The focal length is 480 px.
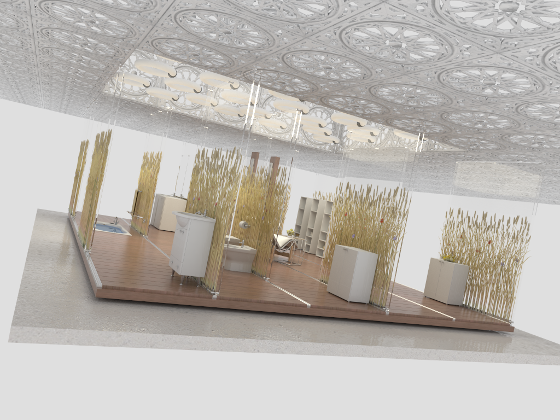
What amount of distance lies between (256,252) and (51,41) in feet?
14.0

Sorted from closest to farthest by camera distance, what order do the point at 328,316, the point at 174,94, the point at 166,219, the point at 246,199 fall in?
1. the point at 328,316
2. the point at 246,199
3. the point at 174,94
4. the point at 166,219

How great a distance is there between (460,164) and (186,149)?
6.83 m

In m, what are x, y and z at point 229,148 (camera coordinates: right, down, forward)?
(-0.60, -0.73, 5.79)

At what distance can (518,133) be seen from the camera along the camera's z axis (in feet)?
22.6

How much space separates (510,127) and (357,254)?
2692 mm

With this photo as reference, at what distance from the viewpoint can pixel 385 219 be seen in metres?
6.92

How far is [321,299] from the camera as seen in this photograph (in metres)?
6.58

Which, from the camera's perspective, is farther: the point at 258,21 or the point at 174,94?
the point at 174,94

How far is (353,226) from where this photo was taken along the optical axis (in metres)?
7.58

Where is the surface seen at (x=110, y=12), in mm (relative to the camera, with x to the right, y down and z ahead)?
(-1782, -2069, 5091)

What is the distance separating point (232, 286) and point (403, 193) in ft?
8.65

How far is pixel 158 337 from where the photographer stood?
4287mm

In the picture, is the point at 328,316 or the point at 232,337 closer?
the point at 232,337

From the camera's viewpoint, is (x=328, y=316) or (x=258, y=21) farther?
(x=328, y=316)

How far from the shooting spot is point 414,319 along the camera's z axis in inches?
266

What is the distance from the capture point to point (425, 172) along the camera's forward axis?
44.5 ft

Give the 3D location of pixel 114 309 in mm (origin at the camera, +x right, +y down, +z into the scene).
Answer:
(-1629, 979, 4760)

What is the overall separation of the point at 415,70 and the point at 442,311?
4.12 m

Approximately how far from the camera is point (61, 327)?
13.0 ft

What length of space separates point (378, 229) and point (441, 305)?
221 centimetres

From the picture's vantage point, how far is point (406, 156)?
6.74 m

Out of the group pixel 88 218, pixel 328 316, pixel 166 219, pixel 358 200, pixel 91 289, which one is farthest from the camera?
pixel 166 219
